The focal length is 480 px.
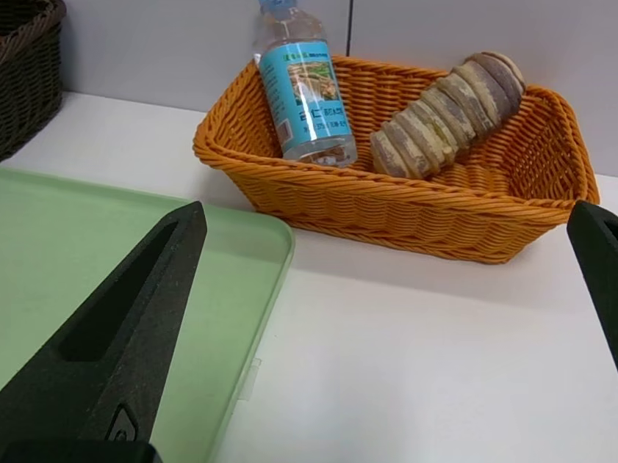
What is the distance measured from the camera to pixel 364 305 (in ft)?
1.172

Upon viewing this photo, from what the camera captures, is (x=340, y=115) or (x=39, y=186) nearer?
(x=340, y=115)

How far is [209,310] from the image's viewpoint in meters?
0.350

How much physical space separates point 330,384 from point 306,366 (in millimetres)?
20

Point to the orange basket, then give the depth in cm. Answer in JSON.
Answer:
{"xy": [399, 213], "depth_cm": 34.7}

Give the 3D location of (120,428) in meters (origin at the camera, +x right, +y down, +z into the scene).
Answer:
(-0.030, 0.031, 0.077)

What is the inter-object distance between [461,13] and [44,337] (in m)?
0.418

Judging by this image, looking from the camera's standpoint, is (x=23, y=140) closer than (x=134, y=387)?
No

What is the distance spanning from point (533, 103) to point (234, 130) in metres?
0.272

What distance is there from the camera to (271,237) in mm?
402

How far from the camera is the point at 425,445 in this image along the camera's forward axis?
0.277 metres

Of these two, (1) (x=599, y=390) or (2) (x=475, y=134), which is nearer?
(1) (x=599, y=390)

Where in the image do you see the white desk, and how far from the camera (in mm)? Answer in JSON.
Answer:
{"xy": [428, 381], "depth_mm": 310}

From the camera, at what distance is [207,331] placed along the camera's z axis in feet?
1.101

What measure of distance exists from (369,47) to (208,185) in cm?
20.2

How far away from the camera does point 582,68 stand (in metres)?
0.421

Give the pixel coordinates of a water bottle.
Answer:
(303, 92)

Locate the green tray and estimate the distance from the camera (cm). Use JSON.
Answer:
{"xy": [17, 249], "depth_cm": 39.1}

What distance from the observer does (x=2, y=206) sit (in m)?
0.430

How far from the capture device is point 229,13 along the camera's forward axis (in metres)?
0.472

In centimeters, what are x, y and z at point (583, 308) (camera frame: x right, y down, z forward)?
(21.6, 6.1, 35.8)
